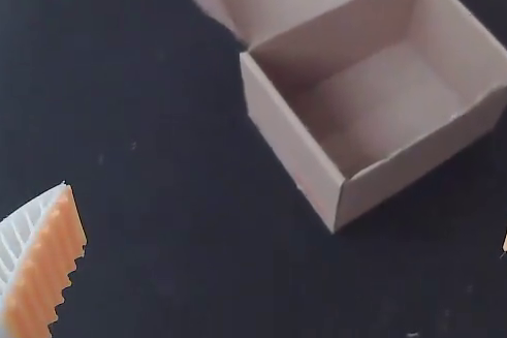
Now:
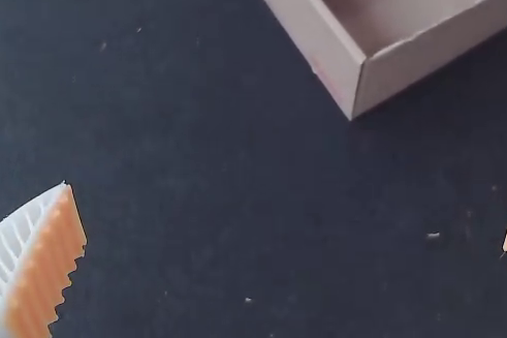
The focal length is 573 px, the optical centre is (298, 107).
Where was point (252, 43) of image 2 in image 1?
[240, 161]
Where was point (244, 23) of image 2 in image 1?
[232, 141]
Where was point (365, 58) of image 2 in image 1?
[344, 180]
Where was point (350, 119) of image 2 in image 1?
[332, 232]
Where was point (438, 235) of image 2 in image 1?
[416, 334]
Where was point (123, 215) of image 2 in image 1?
[122, 317]
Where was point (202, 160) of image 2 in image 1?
[195, 270]
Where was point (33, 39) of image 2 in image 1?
[32, 148]
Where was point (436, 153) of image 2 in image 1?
[414, 260]
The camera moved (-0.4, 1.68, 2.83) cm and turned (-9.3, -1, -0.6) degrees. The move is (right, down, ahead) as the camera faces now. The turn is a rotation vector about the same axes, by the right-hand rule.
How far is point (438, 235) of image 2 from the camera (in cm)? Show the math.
Same point in image 1: (416, 334)
Lens distortion: too large to triangulate
Depth ~ 37.7 cm
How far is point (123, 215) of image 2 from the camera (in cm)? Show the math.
Same point in image 1: (122, 317)
Lens distortion: too large to triangulate
Depth ~ 38.2 cm
